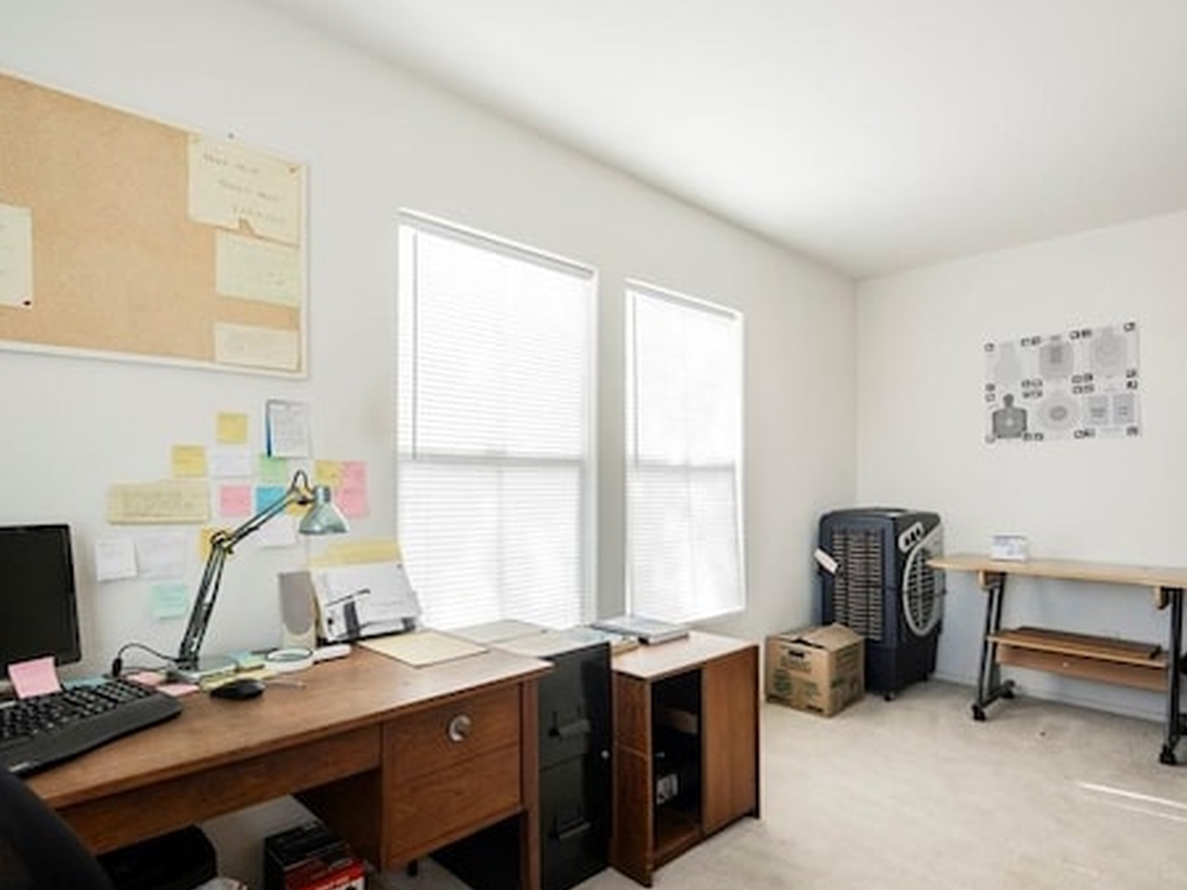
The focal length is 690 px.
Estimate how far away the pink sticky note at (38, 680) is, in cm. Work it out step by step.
Endpoints: (9, 682), (58, 671)
Actual span ≈ 10.4 cm
Apparent span = √((58 − 9)² + (682 − 671)²) = 50 px
Distance from the camera = focal length × actual span ÷ apparent span = 690 × 10.4 ÷ 50 = 143.5 cm
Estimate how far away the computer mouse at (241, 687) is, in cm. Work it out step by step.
Endpoints: (210, 690), (265, 688)
Actual span ≈ 12.0 cm
Apparent span = √((265 − 210)² + (690 − 688)²) = 55 px
Distance from the camera = focal length × actual span ÷ apparent span = 690 × 12.0 ÷ 55 = 150.5 cm
